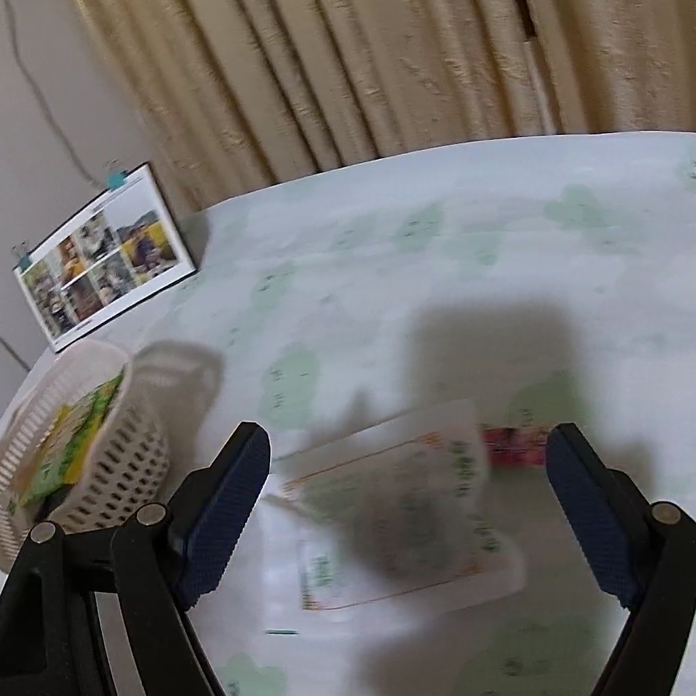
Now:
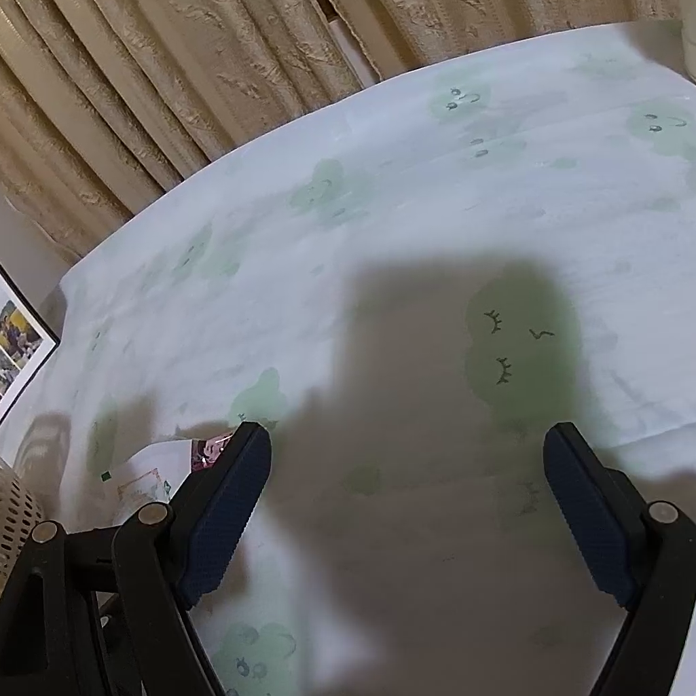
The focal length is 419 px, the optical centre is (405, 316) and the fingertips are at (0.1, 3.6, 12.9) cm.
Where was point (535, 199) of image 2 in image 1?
out of view
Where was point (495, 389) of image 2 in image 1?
out of view
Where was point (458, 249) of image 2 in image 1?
out of view
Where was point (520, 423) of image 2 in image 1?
out of view
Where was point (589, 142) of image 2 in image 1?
out of view
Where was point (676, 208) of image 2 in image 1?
out of view
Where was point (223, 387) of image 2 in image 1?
[499, 376]
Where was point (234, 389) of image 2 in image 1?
[516, 382]
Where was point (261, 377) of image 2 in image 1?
[551, 376]
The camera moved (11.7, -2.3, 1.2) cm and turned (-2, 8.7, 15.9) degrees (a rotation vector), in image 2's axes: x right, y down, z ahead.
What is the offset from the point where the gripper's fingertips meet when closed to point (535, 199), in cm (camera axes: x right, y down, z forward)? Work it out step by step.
Match in image 1: out of view, so can't triangulate
Depth: about 18.9 cm
Right of the camera: about 6.3 cm
Down from the camera: about -5.6 cm
Offset = (right, down, depth) - fingertips = (6.3, -5.6, 18.9) - (0.1, 3.6, 12.9) = (6.2, -9.2, 6.0) cm
Would the fingertips close on that exact spot? no
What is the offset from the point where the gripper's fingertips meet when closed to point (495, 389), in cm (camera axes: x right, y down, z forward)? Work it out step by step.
Match in image 1: out of view, so can't triangulate
Depth: about 14.1 cm
Right of the camera = (x - centre x) * depth / focal length = (495 - 405) * 14.1 / 419 = 3.0 cm
Down from the camera = (y - centre y) * depth / focal length = (389 - 316) * 14.1 / 419 = 2.5 cm
Offset = (right, down, depth) - fingertips = (3.0, 2.5, 14.1) - (0.1, 3.6, 12.9) = (2.9, -1.1, 1.2) cm
Would the fingertips close on that exact spot? maybe
